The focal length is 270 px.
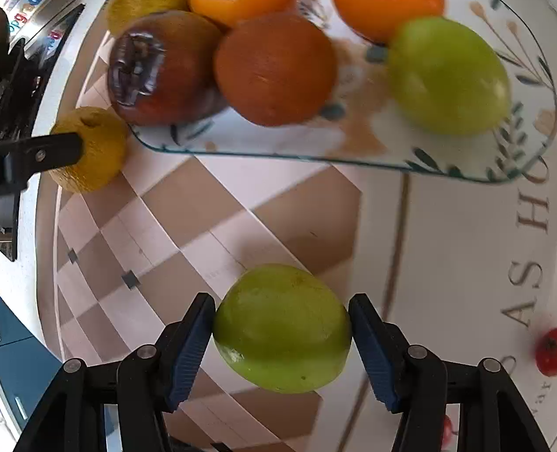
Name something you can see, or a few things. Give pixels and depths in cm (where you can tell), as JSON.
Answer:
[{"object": "glass fruit tray", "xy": [515, 159]}, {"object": "loose green fruit", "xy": [282, 328], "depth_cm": 9.1}]

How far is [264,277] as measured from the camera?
0.344 feet

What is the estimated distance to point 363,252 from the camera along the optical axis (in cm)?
13.4

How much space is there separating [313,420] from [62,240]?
0.861ft

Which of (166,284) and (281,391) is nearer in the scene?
(281,391)

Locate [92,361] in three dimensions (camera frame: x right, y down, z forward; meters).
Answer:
(-0.179, 0.130, 0.189)

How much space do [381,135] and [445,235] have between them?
62 millimetres

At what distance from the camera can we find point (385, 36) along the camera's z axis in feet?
0.34

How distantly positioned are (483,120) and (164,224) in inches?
7.23

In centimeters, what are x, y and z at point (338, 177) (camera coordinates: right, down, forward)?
(3.1, -2.6, 13.8)

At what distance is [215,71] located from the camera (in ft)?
0.34

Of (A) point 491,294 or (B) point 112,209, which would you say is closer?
(A) point 491,294

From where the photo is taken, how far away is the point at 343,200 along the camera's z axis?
0.14m

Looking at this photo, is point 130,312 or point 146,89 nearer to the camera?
point 146,89

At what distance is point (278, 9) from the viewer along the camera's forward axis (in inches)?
4.44

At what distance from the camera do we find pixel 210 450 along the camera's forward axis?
0.16m

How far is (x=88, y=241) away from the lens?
0.611ft

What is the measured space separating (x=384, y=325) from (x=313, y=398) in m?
0.09
